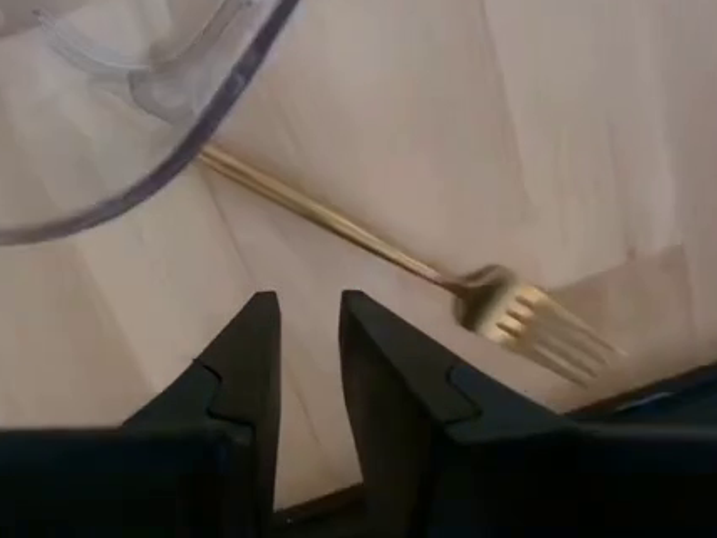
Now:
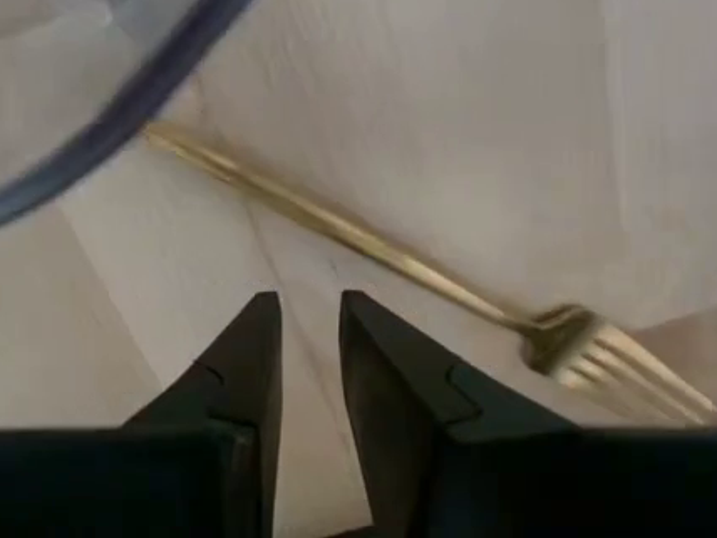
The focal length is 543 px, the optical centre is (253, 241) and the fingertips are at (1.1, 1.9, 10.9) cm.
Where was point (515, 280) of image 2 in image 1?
[442, 243]
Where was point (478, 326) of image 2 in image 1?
[413, 285]
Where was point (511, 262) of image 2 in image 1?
[437, 230]
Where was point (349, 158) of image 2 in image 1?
[293, 137]
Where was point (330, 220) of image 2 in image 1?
[276, 187]
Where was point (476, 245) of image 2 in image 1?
[406, 210]
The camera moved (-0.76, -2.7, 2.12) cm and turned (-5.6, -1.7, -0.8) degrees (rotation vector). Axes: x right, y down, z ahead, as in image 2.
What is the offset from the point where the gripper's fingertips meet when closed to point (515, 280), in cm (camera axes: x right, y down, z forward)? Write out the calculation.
Match in image 1: (442, 243)
Lens distortion: small
Without the rotation = (442, 243) rotated by (5.6, 1.7, 0.8) degrees = (461, 192)
Disparity in y = 192 - 280 = -88 px
Pixels from centre = 192 - 241 = -49 px
Depth = (focal length * move down - pixels from centre * move ahead) / disparity = (543 * (-2.7) - (-49) * 2.12) / (-88) = (-1466.1 - (-103.88)) / (-88) = -1362.22 / (-88) = 15.5 cm
Right of the camera = (x - centre x) * depth / focal length = (515 - 253) * 15.5 / 543 = 7.5 cm
Down from the camera = (y - centre y) * depth / focal length = (280 - 241) * 15.5 / 543 = 1.1 cm
From the fingertips = (right, down, depth) - fingertips = (7.5, 1.1, 15.5) - (1.1, 1.9, 10.9) = (6.4, -0.8, 4.6) cm
Between the fingers? no
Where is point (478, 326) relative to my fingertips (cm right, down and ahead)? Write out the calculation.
Match in image 1: (413, 285)
Lens distortion: small
Without the rotation = (413, 285) rotated by (5.6, 1.7, 0.8) degrees = (430, 234)
Disparity in y = 234 - 326 = -92 px
Pixels from centre = 234 - 241 = -7 px
Depth = (focal length * move down - pixels from centre * move ahead) / disparity = (543 * (-2.7) - (-7) * 2.12) / (-92) = (-1466.1 - (-14.84)) / (-92) = -1451.26 / (-92) = 15.8 cm
Right of the camera = (x - centre x) * depth / focal length = (478 - 253) * 15.8 / 543 = 6.5 cm
Down from the camera = (y - centre y) * depth / focal length = (326 - 241) * 15.8 / 543 = 2.5 cm
From the fingertips = (right, down, depth) - fingertips = (6.5, 2.5, 15.8) - (1.1, 1.9, 10.9) = (5.4, 0.6, 4.9) cm
Between the fingers? no
